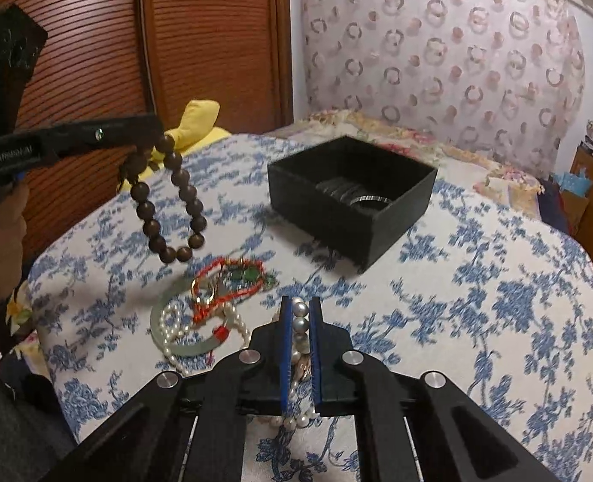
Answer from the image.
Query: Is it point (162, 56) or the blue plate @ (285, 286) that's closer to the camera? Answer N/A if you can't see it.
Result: N/A
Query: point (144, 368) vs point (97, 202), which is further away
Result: point (97, 202)
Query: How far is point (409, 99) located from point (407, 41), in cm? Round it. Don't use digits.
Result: forty-eight centimetres
